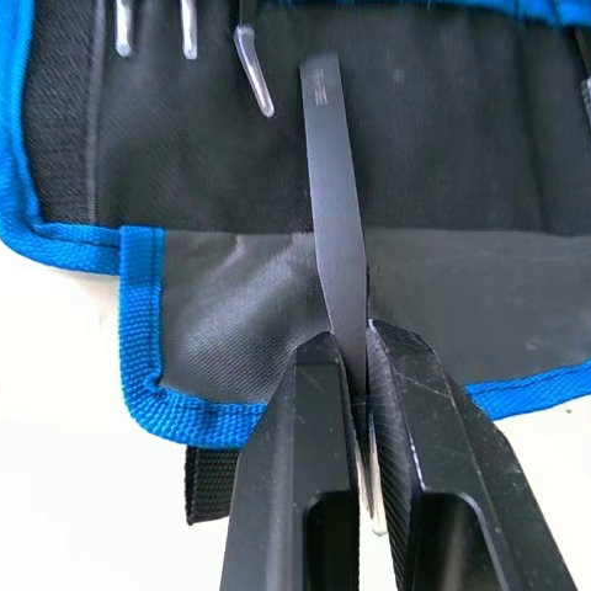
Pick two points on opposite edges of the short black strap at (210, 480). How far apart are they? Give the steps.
True size ~ 1.6 cm
Edges: (208, 520), (212, 450)
Size in pixels = sqrt((212 - 208)**2 + (520 - 450)**2) = 70 px
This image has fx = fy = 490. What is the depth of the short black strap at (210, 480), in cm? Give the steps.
Distance = focal length * true size / size in pixels = 490 * 1.6 / 70 = 11.2 cm
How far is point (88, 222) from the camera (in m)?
0.117
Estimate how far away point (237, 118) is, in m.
0.127
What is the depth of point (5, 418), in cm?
10.7
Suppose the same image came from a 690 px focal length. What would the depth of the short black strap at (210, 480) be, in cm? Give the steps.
Distance = focal length * true size / size in pixels = 690 * 1.6 / 70 = 15.8 cm
